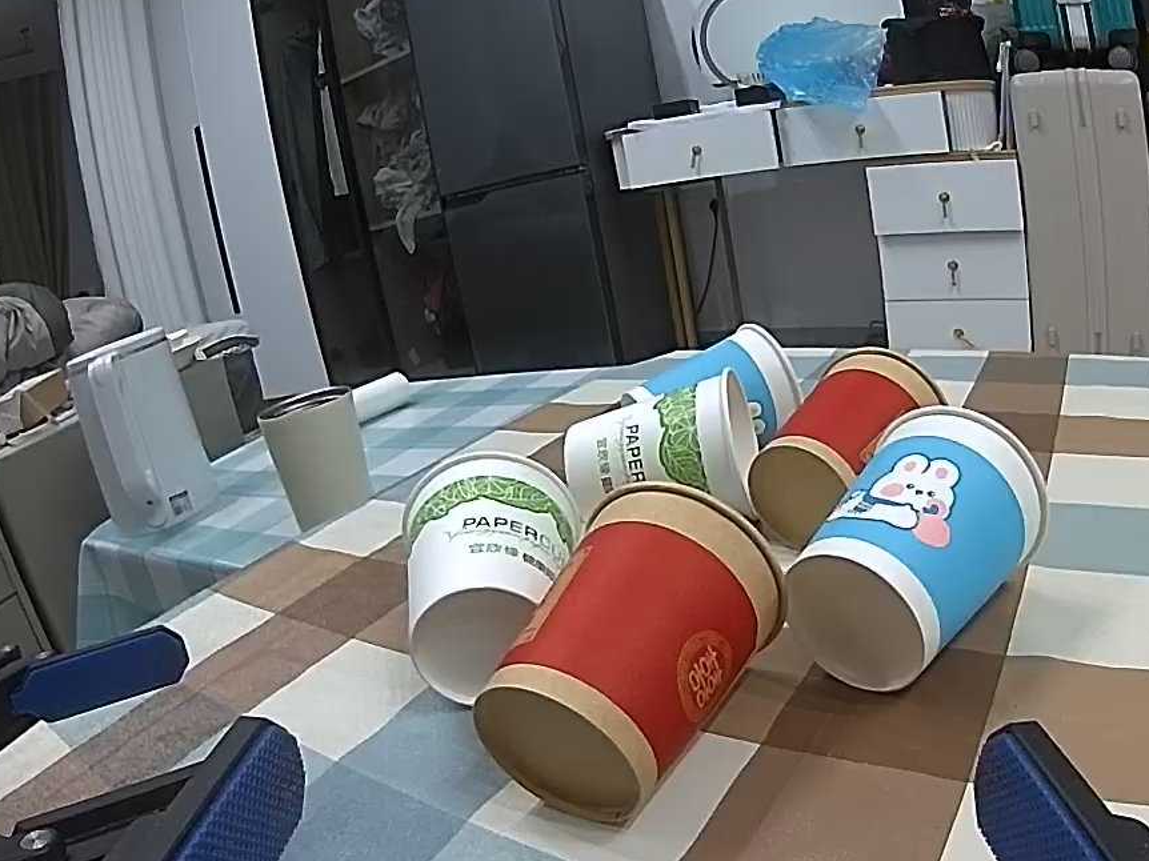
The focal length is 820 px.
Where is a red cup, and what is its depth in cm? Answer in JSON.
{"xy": [643, 637], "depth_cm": 22.7}
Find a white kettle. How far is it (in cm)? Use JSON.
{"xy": [143, 431], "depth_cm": 84.3}
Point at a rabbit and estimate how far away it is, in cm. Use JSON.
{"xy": [923, 544], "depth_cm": 24.4}
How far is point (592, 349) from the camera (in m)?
3.332
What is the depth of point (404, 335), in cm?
395.3
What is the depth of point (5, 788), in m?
0.271
